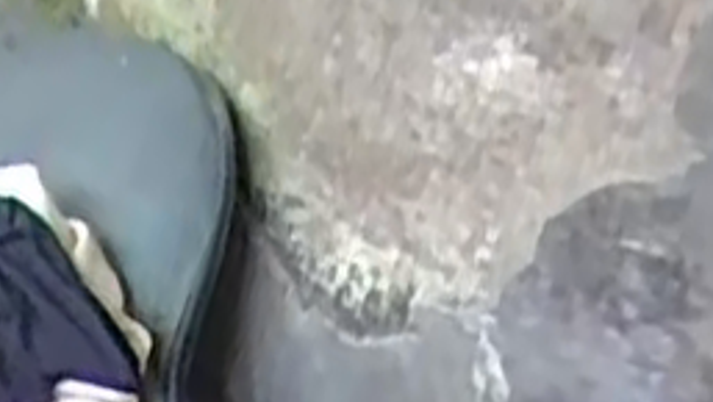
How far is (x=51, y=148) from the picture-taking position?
4.039 ft

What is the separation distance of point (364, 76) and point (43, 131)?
241 millimetres

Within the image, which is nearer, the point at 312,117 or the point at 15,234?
the point at 15,234

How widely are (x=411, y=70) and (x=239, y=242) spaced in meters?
0.20

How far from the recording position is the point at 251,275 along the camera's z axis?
1287mm

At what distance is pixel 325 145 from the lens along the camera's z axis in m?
1.22

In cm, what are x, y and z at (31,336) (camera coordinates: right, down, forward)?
(-18.3, 7.7, 96.6)

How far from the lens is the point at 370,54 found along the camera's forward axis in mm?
1172

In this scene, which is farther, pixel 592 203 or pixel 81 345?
pixel 592 203

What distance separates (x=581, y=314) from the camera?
111.1 cm

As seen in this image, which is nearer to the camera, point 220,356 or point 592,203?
point 592,203

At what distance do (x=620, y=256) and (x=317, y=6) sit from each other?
0.27m

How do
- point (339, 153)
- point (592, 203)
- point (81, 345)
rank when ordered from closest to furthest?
point (81, 345) < point (592, 203) < point (339, 153)

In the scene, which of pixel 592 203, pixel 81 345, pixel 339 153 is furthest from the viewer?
pixel 339 153

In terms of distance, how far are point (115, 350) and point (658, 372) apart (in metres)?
0.35

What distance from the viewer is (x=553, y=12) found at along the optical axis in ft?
3.55

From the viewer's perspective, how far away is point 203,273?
3.696 feet

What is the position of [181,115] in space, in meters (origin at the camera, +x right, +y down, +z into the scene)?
(-0.121, -0.060, 1.197)

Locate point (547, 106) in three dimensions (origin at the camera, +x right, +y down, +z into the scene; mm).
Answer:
(122, -60, 1104)

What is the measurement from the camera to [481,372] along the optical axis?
117.6 cm

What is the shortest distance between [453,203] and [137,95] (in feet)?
0.76

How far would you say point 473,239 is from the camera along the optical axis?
3.863 feet

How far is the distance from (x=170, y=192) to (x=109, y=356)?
0.636ft
